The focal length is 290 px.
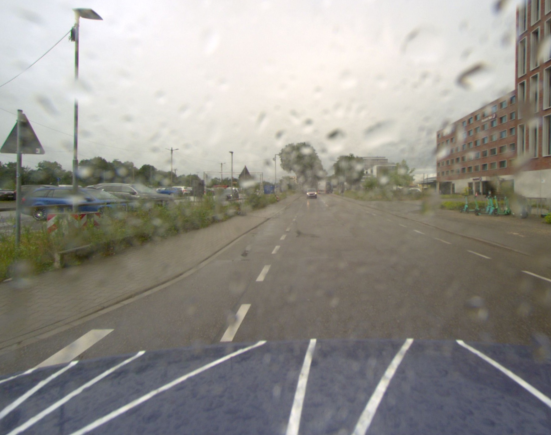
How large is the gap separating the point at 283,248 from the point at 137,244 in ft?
12.9

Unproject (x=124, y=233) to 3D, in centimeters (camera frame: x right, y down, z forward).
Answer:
(-393, 39, 833)

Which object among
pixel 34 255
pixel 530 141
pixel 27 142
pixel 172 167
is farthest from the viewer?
pixel 172 167

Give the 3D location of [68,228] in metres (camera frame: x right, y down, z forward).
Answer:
(-5.20, 0.23, 8.22)

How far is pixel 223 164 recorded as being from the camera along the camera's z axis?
268 feet

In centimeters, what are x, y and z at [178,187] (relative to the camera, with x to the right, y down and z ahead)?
(-1474, -492, 4757)

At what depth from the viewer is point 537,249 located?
26.0ft

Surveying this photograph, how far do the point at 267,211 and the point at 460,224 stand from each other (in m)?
14.0

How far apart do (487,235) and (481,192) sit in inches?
2485

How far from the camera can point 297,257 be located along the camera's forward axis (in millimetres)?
6712

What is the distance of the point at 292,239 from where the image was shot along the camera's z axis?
9.71 m

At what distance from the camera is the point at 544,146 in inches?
701

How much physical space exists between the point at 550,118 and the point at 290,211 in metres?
20.0

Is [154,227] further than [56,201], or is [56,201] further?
[56,201]

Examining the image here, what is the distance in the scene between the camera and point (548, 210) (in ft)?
56.8

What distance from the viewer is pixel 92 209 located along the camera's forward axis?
1096cm

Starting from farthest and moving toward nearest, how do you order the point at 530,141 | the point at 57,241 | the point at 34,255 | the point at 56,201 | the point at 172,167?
the point at 172,167 → the point at 530,141 → the point at 56,201 → the point at 57,241 → the point at 34,255

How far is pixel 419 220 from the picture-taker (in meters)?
16.3

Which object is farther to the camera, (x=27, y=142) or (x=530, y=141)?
(x=530, y=141)

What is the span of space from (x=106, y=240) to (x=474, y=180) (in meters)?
71.3

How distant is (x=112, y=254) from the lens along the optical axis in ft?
24.1

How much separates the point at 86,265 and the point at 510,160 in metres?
66.5

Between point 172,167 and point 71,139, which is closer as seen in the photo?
point 71,139
